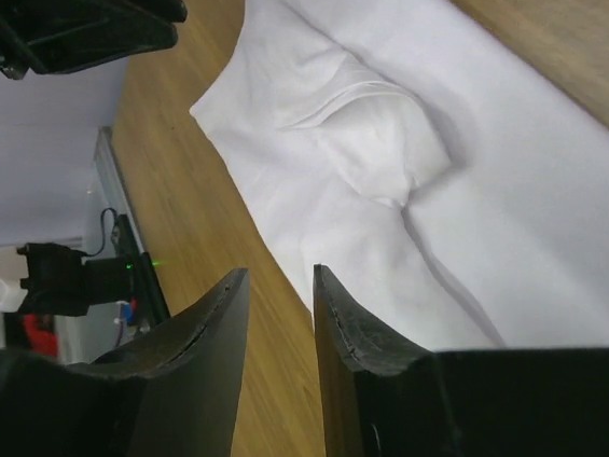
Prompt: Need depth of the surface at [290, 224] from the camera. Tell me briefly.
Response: 30.6 centimetres from the camera.

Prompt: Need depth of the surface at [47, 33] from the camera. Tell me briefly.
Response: 22.3 centimetres from the camera.

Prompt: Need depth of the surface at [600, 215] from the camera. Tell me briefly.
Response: 16.0 centimetres from the camera.

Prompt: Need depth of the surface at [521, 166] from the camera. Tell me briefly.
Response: 18.2 centimetres from the camera.

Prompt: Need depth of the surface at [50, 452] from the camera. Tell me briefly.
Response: 3.7 centimetres from the camera.

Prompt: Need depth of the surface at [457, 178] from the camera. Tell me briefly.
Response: 20.6 centimetres from the camera.

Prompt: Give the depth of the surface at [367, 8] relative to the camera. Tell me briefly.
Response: 24.2 centimetres.

